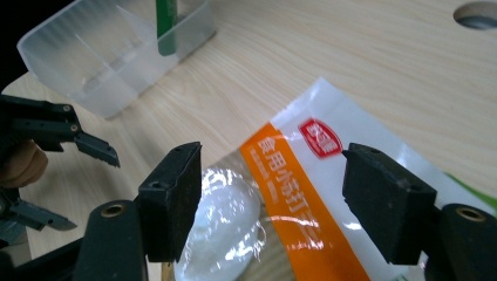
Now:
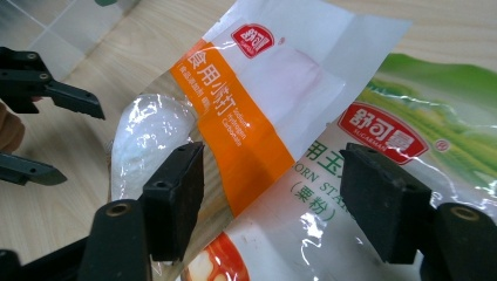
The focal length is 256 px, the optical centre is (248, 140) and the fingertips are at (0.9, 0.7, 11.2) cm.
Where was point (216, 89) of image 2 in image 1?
[281, 176]
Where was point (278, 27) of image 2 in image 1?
[343, 133]
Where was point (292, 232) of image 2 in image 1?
out of view
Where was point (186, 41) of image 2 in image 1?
[241, 105]
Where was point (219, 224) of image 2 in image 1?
out of view
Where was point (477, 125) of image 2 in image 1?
out of view
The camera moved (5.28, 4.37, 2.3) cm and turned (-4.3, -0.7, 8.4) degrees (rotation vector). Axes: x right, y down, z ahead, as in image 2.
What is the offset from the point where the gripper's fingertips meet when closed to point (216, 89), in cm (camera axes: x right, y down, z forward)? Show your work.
Same point in image 1: (281, 176)
Lens distortion: small
Without the rotation = (281, 176) rotated by (4.3, 0.7, -8.4) degrees = (287, 151)
Parallax in x = 287 − 216 = 71 px
Pixels from centre = 287 − 248 = 39 px
Depth = (focal length × move right − pixels from centre × move ahead) ÷ parallax = (256 × 5.28 − 39 × 2.3) ÷ 71 = (1351.68 − 89.7) ÷ 71 = 1261.98 ÷ 71 = 17.8 cm
Right of the camera = (x − centre x) × depth ÷ focal length = (216 − 248) × 17.8 ÷ 256 = -2.2 cm
Down from the camera = (y − centre y) × depth ÷ focal length = (89 − 140) × 17.8 ÷ 256 = -3.5 cm
Offset = (right, down, depth) − fingertips = (-2.2, -3.5, 17.8) − (0.9, 0.7, 11.2) = (-3.1, -4.2, 6.6) cm
If I closed now, would that point be between the fingertips? no
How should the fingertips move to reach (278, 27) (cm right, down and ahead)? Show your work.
Same point in image 1: (343, 133)
Lens distortion: small
Without the rotation = (343, 133) rotated by (4.3, 0.7, -8.4) degrees = (344, 99)
Parallax in y = 99 − 27 = 72 px
Pixels from centre = 99 − 140 = -41 px
Depth = (focal length × move down − pixels from centre × move ahead) ÷ parallax = (256 × 4.37 − (-41) × 2.3) ÷ 72 = (1118.72 − (-94.3)) ÷ 72 = 1213.02 ÷ 72 = 16.8 cm
Right of the camera = (x − centre x) × depth ÷ focal length = (278 − 248) × 16.8 ÷ 256 = 2.0 cm
Down from the camera = (y − centre y) × depth ÷ focal length = (27 − 140) × 16.8 ÷ 256 = -7.4 cm
Offset = (right, down, depth) − fingertips = (2.0, -7.4, 16.8) − (0.9, 0.7, 11.2) = (1.1, -8.1, 5.6) cm
If I closed now, would that point be between the fingertips? no
